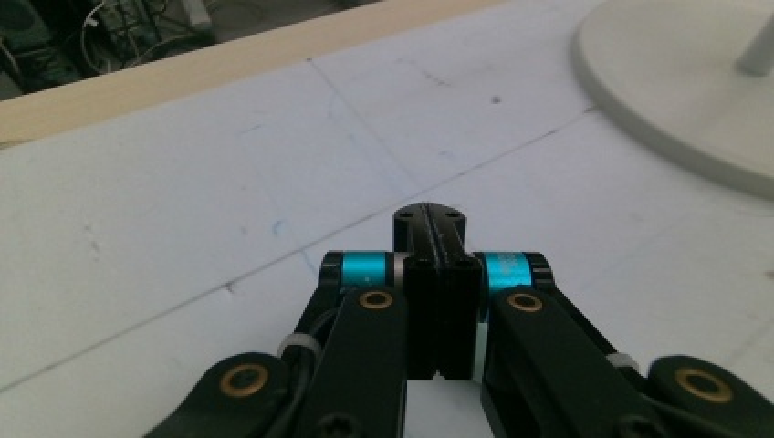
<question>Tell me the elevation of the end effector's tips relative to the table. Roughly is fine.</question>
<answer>About 2 inches</answer>
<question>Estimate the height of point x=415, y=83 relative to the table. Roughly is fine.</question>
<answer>About 0 inches</answer>
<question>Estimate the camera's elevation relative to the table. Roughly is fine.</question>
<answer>About 6 inches</answer>
